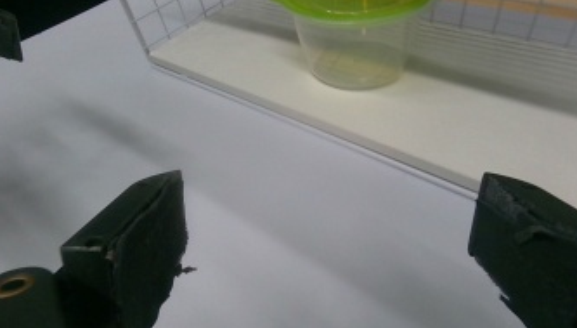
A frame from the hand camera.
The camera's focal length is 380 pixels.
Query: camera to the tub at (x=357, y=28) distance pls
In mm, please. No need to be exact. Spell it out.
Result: Two hundred twenty-eight millimetres
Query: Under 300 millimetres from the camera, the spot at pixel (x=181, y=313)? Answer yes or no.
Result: Yes
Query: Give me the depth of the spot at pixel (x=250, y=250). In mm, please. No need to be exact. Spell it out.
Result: Two hundred nine millimetres
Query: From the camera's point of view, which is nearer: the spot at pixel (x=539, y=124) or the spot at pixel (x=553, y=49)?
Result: The spot at pixel (x=539, y=124)
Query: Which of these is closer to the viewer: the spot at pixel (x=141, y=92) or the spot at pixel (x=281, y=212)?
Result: The spot at pixel (x=281, y=212)
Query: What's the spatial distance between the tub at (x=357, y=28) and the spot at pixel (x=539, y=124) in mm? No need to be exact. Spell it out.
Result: One hundred twenty-five millimetres
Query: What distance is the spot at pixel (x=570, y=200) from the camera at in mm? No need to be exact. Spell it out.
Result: One hundred eighty-seven millimetres
